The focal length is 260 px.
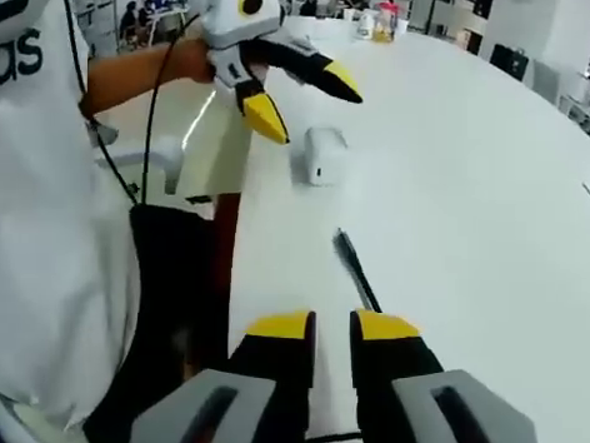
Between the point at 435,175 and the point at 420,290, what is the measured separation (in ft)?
0.484

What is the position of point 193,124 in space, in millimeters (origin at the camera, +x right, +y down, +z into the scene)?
(-792, -706, 1798)

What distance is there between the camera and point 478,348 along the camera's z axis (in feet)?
0.434

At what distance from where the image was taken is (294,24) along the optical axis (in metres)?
1.024

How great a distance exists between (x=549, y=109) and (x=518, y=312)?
1069 millimetres

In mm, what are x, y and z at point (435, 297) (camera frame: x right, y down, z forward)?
(97, 56, 163)

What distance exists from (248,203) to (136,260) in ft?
0.687

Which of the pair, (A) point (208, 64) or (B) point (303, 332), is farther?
(A) point (208, 64)

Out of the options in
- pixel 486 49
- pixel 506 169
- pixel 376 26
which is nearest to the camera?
pixel 506 169

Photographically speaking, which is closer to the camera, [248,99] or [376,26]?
[248,99]

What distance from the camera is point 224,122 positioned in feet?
5.971

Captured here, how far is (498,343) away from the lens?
132 millimetres

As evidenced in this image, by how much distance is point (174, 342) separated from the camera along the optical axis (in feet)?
0.911

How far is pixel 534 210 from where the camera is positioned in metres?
0.220

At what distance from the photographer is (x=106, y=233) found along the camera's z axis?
26.7 cm

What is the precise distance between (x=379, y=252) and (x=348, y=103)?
0.877 feet

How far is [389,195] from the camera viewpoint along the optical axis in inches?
9.08

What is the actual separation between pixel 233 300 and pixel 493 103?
70.0 centimetres

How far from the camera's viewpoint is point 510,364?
119 mm

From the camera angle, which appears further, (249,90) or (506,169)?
(506,169)

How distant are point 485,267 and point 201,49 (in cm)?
33.7

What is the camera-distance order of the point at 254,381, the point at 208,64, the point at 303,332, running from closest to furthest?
the point at 254,381
the point at 303,332
the point at 208,64

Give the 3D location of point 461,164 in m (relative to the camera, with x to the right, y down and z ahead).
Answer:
(0.203, -0.067, 0.271)
